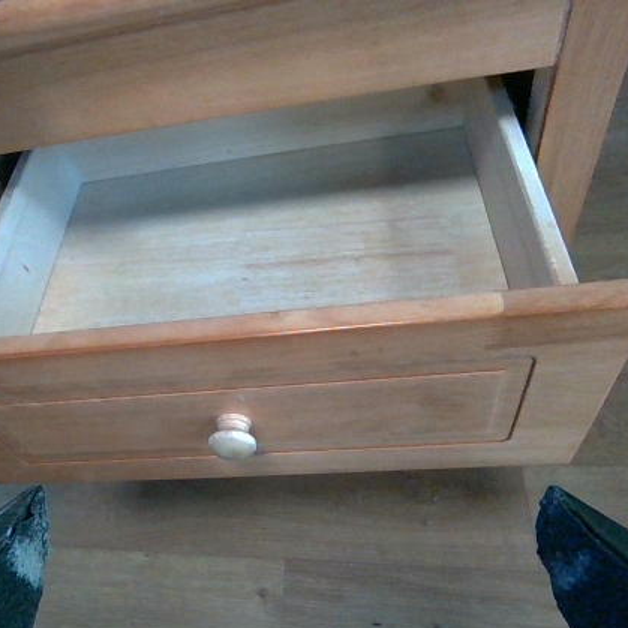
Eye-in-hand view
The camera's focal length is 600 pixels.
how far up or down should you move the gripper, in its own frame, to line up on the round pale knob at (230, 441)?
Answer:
down: 11.7 centimeters
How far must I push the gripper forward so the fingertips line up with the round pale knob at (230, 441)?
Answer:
17.0 centimeters
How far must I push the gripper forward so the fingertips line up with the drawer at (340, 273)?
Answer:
32.0 centimeters
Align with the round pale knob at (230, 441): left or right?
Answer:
left
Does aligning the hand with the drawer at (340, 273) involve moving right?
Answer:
yep
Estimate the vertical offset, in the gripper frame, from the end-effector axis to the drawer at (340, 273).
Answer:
down: 8.3 centimeters
